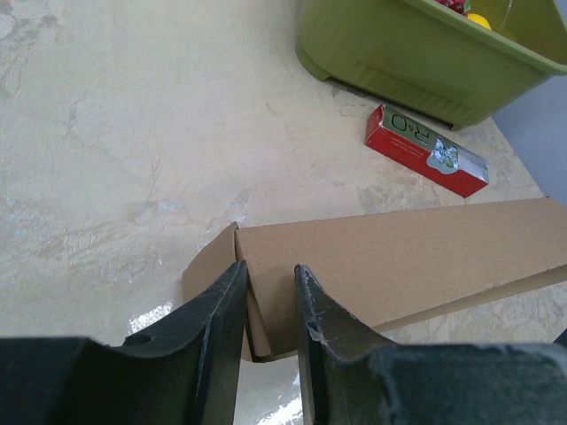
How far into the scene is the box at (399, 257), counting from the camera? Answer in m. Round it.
Looks like 0.19 meters.

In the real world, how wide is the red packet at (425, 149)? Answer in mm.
It measures about 61 millimeters.

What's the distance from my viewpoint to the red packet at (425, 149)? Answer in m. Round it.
Approximately 0.47 meters.

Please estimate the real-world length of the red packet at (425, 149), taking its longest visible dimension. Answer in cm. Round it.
I'd put the red packet at (425, 149) at 19 centimeters.

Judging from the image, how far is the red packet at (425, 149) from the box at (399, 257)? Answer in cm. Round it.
approx 32 centimeters

